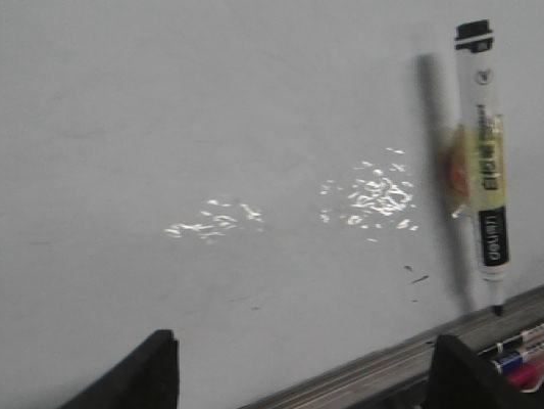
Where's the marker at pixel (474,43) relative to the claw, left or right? right
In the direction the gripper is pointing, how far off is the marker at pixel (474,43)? ~0.120 metres
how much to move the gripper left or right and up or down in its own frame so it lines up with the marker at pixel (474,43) right 0.069 metres, up 0.068 metres
